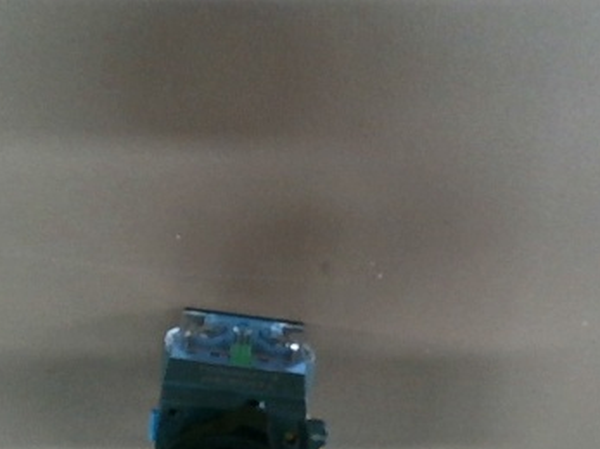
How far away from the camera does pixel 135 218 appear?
165 mm

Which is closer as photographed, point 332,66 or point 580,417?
point 332,66

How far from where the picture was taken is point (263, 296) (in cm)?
17.4

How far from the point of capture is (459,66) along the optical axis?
155mm

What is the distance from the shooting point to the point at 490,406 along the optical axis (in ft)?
0.617

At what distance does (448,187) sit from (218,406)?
7.6 cm

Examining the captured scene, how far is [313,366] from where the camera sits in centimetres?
17.6

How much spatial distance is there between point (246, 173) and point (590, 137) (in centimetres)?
8.4

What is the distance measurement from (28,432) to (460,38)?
0.155 metres

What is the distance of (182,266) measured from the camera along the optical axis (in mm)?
170

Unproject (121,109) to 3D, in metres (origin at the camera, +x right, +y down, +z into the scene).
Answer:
(-0.041, -0.026, 0.156)

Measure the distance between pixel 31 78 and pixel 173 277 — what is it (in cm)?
5.8

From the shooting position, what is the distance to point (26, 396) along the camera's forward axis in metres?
0.182

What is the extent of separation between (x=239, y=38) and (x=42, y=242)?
70 millimetres

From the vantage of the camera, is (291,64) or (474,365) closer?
(291,64)

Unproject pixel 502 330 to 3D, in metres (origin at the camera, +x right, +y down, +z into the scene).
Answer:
(0.055, 0.029, 0.180)

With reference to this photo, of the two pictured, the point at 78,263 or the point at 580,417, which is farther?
the point at 580,417

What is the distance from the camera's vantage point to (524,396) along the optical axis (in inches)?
7.38

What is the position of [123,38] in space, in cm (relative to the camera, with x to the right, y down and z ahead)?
(-3.9, -4.1, 15.1)

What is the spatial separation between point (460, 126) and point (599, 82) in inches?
1.33

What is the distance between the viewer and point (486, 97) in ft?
0.518
